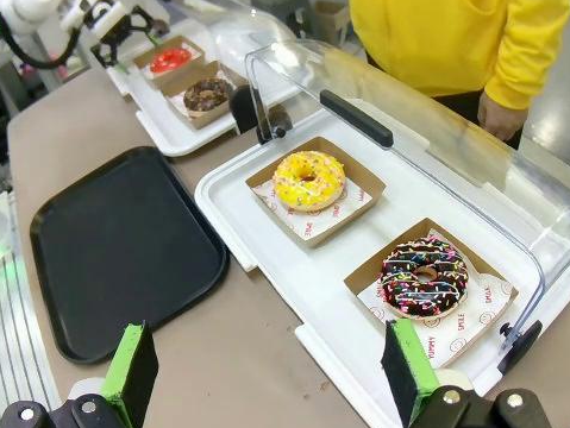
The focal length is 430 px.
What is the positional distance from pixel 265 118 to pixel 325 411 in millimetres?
422

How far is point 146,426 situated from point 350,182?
1.369 ft

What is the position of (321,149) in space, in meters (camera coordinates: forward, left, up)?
(0.640, -0.055, 0.096)

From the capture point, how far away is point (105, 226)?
71.4 cm

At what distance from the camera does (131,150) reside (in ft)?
2.654

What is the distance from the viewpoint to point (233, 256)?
0.577 m

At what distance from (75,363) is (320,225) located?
15.56 inches

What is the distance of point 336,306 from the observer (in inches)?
19.14

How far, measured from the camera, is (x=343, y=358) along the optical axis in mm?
441

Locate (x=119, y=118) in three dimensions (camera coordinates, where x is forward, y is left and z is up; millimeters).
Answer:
(912, 372, 213)

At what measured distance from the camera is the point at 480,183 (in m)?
0.327

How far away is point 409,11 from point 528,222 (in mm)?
389

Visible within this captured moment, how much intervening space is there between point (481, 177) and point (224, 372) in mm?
351

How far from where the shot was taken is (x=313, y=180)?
585mm

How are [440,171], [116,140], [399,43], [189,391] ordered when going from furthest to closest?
[116,140]
[399,43]
[189,391]
[440,171]

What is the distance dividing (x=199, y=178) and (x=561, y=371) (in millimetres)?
602

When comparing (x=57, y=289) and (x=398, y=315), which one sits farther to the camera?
(x=57, y=289)

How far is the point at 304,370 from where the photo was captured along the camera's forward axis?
448mm

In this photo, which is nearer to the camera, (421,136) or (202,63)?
(421,136)

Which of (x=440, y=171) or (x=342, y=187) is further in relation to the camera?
(x=342, y=187)

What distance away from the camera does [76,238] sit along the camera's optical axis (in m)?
0.718

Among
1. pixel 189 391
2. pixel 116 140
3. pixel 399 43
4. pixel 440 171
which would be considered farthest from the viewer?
pixel 116 140

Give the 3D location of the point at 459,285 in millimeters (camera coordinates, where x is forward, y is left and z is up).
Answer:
(421, -181, -75)
